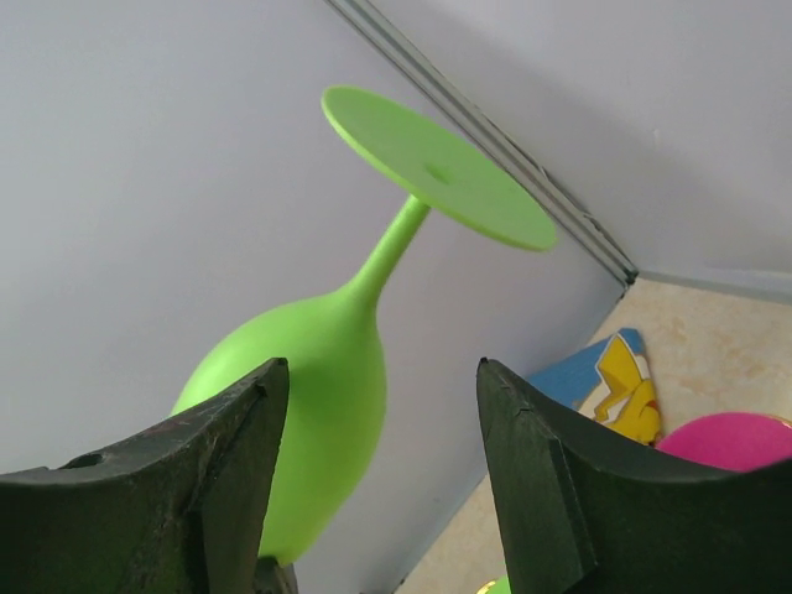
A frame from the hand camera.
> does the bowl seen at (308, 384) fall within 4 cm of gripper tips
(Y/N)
Y
